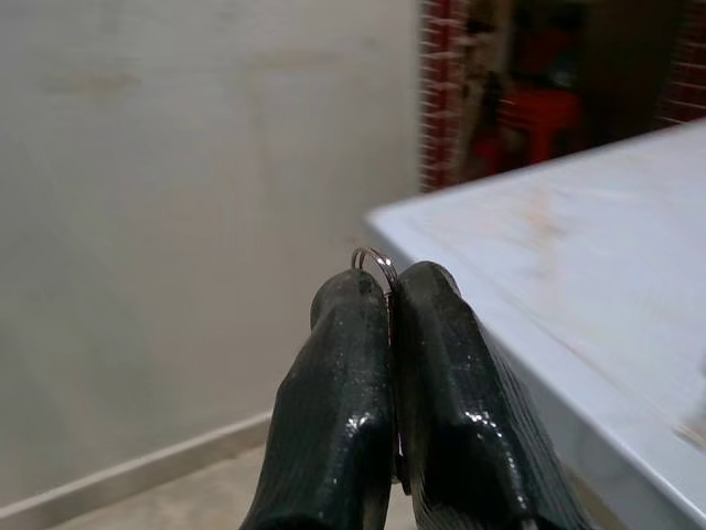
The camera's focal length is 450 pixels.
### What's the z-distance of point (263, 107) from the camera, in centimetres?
76.7

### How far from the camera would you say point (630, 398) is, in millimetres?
195

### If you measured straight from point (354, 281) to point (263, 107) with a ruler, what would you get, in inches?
29.3

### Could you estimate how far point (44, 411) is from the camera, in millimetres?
800

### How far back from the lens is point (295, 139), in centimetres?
79.3

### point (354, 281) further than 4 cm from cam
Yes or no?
yes

